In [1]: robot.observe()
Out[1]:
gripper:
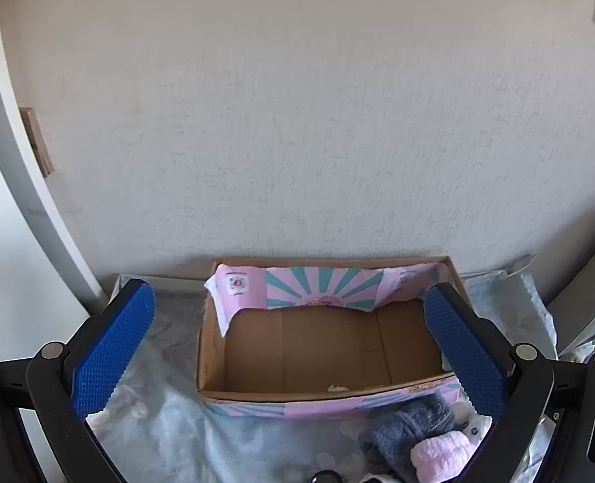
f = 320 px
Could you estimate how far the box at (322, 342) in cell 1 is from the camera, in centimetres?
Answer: 44.5cm.
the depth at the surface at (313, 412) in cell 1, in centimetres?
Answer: 34.1cm.
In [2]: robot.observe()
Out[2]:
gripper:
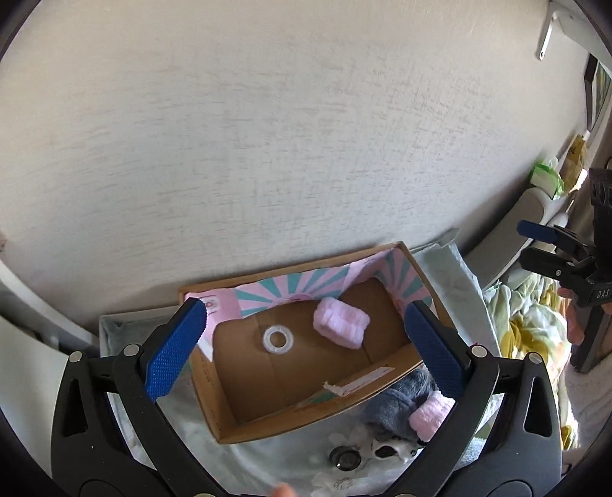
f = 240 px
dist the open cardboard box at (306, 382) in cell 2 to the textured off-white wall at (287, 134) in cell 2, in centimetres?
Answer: 30.2cm.
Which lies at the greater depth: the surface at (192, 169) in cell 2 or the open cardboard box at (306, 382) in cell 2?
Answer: The open cardboard box at (306, 382) in cell 2.
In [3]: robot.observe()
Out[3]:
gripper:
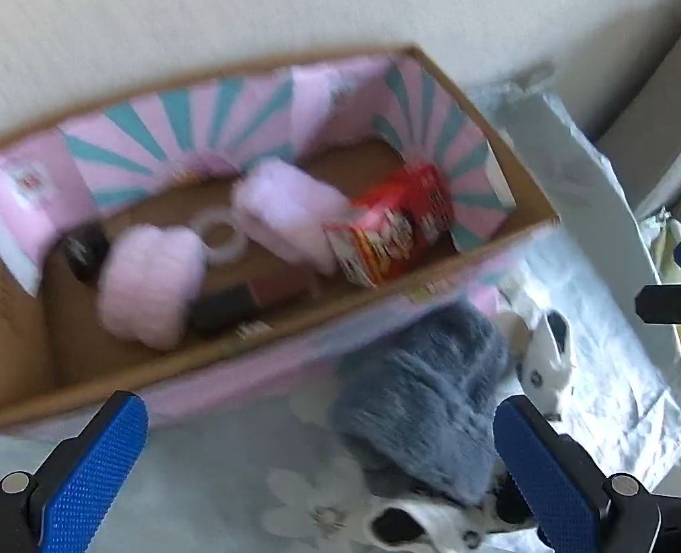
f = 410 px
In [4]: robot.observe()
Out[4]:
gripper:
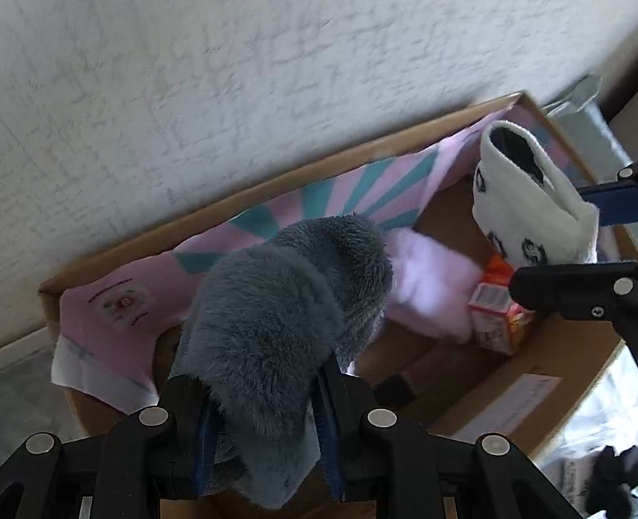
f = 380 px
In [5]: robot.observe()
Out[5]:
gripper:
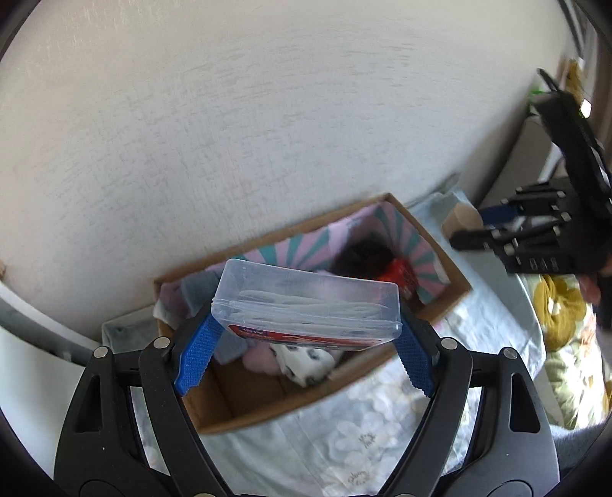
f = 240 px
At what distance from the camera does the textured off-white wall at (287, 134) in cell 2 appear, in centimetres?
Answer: 15.8cm.
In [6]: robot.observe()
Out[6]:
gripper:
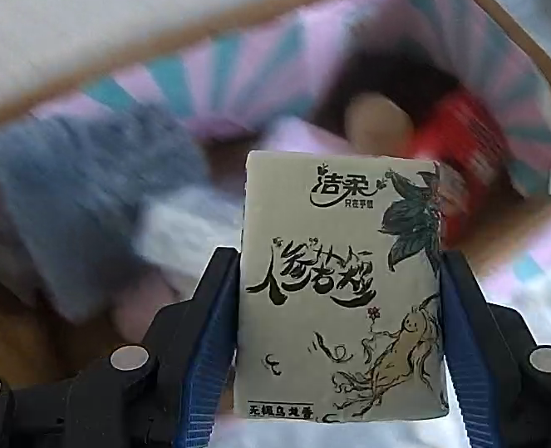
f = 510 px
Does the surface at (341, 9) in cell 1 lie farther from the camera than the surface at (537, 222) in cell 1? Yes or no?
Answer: No.
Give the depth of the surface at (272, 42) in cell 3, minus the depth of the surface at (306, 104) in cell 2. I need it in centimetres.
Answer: 9.0cm.
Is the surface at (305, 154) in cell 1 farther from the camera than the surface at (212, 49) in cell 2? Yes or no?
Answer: Yes.
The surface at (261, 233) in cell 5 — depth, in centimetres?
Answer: 26.3cm.
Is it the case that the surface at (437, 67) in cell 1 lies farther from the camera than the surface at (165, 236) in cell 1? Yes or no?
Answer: No.
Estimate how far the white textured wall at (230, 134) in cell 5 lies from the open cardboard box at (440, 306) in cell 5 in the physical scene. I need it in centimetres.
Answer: 27.0cm.
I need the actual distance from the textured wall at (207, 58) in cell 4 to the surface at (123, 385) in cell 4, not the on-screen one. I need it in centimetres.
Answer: 15.3cm.
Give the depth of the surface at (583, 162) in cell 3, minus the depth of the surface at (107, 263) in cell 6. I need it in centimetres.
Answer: 12.6cm.
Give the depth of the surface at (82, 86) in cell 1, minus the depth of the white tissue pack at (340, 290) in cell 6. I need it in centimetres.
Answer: 10.9cm.
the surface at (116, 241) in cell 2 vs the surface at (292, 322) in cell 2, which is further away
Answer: The surface at (292, 322) in cell 2.
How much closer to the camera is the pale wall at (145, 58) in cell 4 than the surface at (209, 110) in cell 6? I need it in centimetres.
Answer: 21.4cm.
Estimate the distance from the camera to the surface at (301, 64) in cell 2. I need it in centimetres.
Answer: 11.9cm.
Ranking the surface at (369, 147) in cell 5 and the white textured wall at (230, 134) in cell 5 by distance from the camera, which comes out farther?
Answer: The surface at (369, 147) in cell 5.
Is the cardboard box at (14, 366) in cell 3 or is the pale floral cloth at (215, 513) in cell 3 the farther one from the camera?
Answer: The pale floral cloth.
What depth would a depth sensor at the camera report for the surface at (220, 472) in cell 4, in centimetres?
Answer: 9.8cm.
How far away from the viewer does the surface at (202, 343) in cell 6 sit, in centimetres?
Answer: 9.0cm.
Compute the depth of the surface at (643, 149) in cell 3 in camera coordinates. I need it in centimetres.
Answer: 44.6cm.
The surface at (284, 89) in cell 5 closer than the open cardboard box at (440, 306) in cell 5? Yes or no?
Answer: Yes.
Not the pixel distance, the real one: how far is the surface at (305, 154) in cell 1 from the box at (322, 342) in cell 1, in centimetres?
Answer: 27.1cm.
